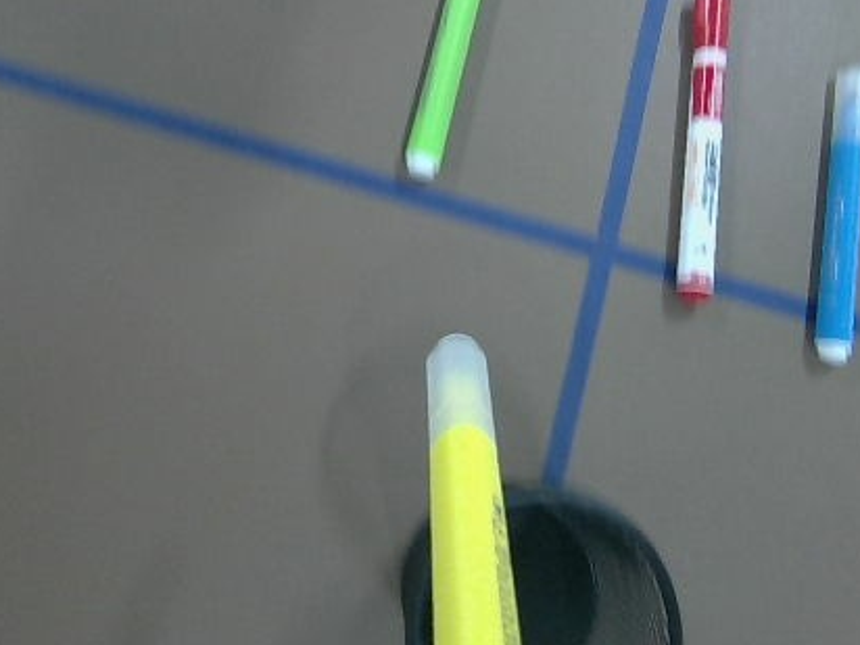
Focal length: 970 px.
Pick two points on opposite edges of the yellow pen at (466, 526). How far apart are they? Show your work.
Real size ≈ 1.5 cm
Endpoints: (430, 530), (505, 522)
Size in pixels = √((505 − 430)² + (530 − 522)²) = 75 px
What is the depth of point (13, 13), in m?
0.441
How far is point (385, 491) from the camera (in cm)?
41.0
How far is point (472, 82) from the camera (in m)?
0.452
